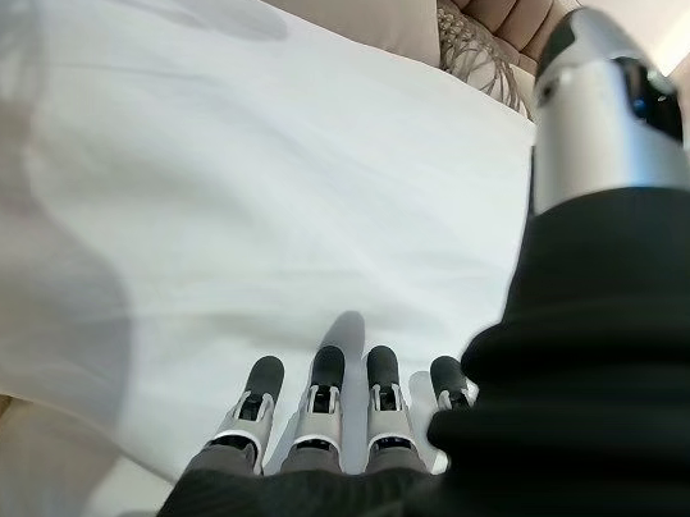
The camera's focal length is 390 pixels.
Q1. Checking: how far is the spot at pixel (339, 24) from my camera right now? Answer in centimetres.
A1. roughly 77.9 centimetres

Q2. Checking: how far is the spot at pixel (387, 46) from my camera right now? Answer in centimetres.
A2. roughly 85.8 centimetres

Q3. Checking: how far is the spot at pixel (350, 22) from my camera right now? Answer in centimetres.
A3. roughly 79.4 centimetres

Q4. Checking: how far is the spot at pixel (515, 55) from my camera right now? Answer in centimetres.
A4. roughly 143.9 centimetres

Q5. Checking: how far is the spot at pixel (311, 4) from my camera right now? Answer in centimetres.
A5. roughly 73.4 centimetres

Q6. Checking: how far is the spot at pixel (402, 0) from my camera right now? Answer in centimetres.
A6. roughly 89.6 centimetres

